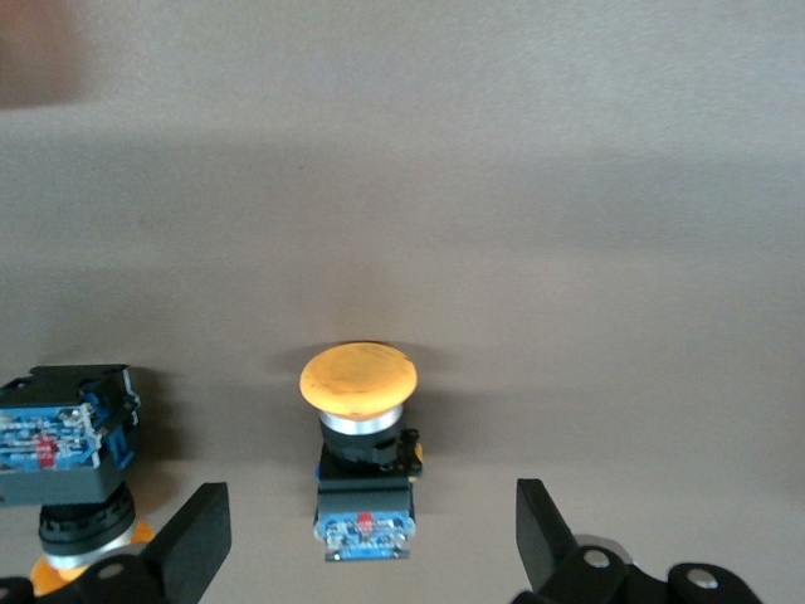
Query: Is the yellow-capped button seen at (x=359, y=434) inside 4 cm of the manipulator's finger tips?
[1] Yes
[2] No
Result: [1] Yes
